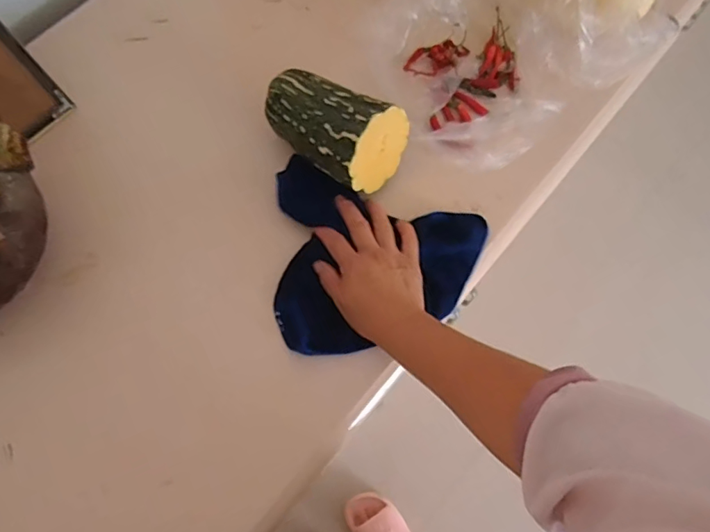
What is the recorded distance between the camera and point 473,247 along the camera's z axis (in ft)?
1.718

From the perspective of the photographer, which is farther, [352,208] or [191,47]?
[191,47]

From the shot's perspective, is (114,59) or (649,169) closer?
(114,59)

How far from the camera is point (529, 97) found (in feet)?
1.979

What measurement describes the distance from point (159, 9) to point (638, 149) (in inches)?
60.61

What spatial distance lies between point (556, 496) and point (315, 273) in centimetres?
29.6

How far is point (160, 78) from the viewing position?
0.634 m

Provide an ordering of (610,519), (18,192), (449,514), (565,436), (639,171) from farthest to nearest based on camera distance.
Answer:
(639,171) → (449,514) → (18,192) → (565,436) → (610,519)

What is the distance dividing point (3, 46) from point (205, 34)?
0.225 meters

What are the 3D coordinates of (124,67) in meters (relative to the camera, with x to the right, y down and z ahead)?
(-0.276, -0.238, 0.615)

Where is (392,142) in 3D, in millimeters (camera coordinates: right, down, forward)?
(38, -125, 522)

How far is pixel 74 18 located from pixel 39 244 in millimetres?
289

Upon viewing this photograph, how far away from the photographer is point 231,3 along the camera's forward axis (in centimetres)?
65.6

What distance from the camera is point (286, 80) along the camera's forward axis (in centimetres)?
51.8

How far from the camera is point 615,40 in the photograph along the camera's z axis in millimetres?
570

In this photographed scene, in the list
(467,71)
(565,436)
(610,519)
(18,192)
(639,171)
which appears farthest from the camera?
(639,171)

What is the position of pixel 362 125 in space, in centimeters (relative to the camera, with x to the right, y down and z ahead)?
(0.7, -13.1, 47.9)

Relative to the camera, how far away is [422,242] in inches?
20.63

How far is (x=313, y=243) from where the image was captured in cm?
52.8

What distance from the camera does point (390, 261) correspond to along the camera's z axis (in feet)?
1.641

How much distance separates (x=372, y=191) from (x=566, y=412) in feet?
0.977

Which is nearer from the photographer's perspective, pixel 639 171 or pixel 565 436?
pixel 565 436

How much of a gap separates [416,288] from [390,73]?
0.271 m
